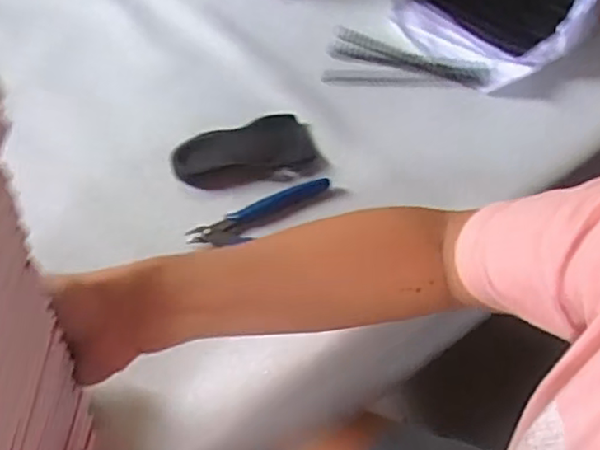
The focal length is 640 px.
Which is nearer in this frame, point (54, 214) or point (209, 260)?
point (209, 260)

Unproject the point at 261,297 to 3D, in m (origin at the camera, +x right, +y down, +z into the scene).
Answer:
(-0.022, 0.041, 0.365)

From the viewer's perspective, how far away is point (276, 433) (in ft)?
1.500

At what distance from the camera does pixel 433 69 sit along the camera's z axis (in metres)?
0.606

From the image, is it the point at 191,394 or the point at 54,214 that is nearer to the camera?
the point at 191,394

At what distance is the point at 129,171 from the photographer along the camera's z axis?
542 mm

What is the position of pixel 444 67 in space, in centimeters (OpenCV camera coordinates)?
(13.8, -14.9, 60.6)

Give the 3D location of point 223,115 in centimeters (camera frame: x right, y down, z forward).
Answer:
(-6.7, -9.6, 55.9)

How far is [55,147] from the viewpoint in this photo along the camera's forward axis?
0.555 m

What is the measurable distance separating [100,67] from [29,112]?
81mm

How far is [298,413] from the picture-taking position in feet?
1.517

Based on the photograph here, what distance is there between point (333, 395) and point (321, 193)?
15.9cm

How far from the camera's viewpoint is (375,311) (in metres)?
0.384

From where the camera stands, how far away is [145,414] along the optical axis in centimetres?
41.1

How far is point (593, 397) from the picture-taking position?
10.28 inches

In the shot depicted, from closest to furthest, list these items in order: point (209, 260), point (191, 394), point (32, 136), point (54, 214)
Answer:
point (209, 260), point (191, 394), point (54, 214), point (32, 136)

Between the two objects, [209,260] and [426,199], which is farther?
[426,199]

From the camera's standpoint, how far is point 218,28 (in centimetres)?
64.9

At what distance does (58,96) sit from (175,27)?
0.456 ft

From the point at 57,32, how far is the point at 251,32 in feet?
0.629

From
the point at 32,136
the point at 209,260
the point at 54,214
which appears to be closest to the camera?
the point at 209,260

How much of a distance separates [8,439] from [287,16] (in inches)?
19.96

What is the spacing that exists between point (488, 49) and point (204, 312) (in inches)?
16.27
